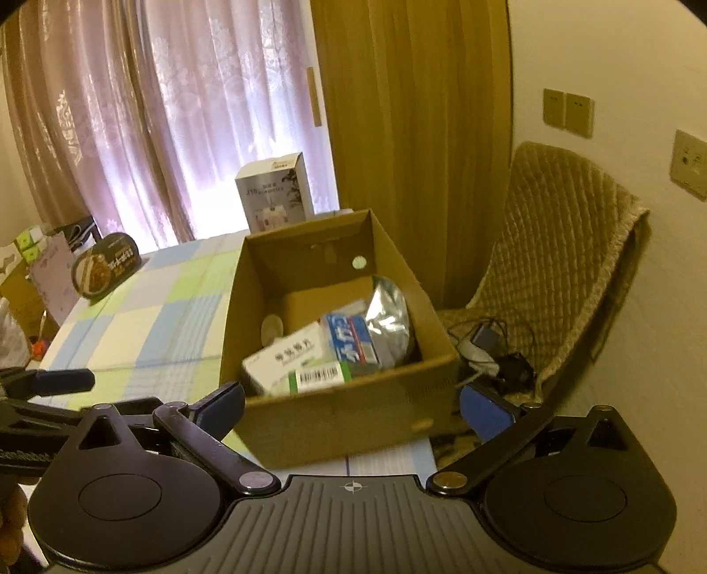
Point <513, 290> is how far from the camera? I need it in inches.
31.9
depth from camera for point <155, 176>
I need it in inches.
54.8
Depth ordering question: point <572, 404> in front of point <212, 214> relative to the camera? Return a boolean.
true
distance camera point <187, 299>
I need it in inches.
24.9
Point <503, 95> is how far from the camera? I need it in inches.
27.2
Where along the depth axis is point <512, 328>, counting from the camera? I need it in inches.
31.9
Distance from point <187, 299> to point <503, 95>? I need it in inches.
36.6
